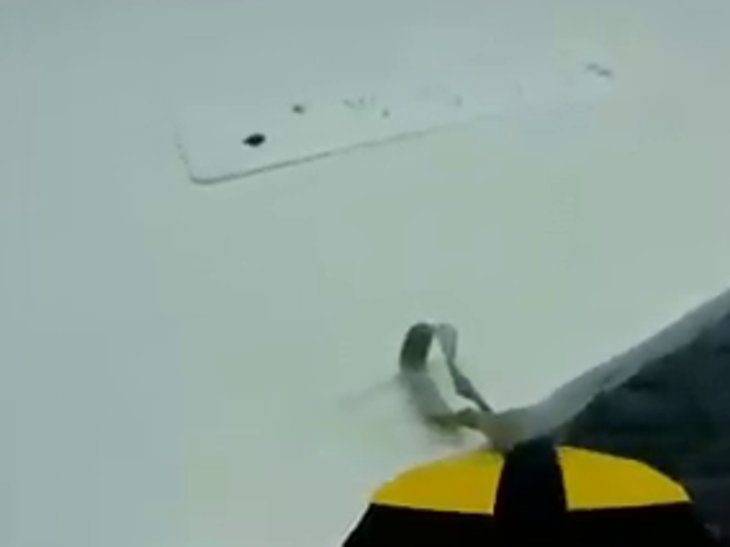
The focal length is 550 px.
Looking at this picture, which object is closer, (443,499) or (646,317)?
(443,499)

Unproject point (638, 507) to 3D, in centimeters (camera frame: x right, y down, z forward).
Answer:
(4.4, 4.2, 8.0)

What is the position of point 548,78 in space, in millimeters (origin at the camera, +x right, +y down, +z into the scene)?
(108, -119, 302)

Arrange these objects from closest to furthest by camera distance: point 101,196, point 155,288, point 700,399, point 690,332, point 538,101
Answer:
point 700,399
point 690,332
point 155,288
point 101,196
point 538,101

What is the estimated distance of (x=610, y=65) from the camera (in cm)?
32.6

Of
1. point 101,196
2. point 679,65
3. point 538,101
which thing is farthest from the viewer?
point 679,65

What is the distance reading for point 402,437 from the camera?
13.4 centimetres

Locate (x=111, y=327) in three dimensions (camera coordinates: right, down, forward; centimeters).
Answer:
(-8.2, 1.8, 16.0)

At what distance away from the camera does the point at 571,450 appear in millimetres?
103

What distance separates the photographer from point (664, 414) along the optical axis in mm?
116

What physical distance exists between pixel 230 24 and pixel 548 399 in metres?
0.348

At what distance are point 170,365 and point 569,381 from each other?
0.364ft

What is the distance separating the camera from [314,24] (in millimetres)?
362

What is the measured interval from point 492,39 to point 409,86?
0.109 metres

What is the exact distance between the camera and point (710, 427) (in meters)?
0.110

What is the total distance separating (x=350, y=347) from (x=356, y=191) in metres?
0.077

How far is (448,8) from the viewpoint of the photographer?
0.401m

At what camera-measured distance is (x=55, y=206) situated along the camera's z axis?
0.672ft

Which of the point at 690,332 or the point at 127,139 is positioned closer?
the point at 690,332

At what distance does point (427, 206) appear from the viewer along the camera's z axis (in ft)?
0.670

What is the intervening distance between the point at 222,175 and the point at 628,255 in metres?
0.163

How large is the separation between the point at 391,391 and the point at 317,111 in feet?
0.534

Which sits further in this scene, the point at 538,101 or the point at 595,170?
the point at 538,101
